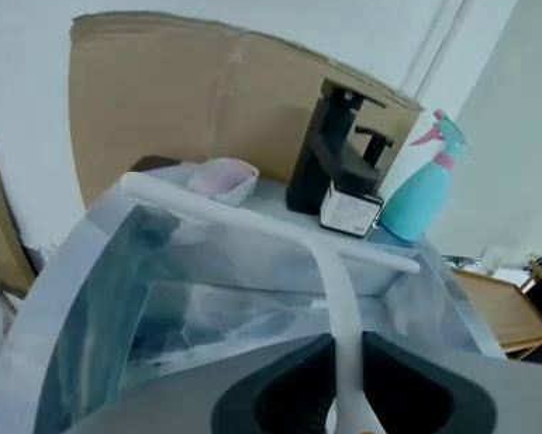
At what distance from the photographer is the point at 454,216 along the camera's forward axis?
25.48 inches

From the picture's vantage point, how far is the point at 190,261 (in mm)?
298

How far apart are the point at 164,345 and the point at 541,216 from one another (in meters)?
1.774

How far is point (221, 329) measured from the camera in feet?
0.906

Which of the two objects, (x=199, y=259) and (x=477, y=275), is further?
(x=477, y=275)

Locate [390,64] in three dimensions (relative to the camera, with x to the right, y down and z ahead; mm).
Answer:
(172, -255, 267)

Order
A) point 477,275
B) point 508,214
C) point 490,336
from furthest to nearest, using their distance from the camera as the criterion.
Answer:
1. point 508,214
2. point 477,275
3. point 490,336

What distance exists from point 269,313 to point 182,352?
0.129m

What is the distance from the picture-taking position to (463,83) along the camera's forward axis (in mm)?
240

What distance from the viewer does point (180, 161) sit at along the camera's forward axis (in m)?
0.341

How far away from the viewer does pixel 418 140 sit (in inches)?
10.62

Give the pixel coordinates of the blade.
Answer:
(249, 213)

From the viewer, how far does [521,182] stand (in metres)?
0.516

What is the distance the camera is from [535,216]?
611 mm

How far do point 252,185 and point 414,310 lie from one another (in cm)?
31.3

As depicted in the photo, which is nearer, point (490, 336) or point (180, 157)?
point (490, 336)

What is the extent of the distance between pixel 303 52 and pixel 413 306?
1.379 feet

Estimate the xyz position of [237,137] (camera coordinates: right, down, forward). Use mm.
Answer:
(-55, -122, 333)
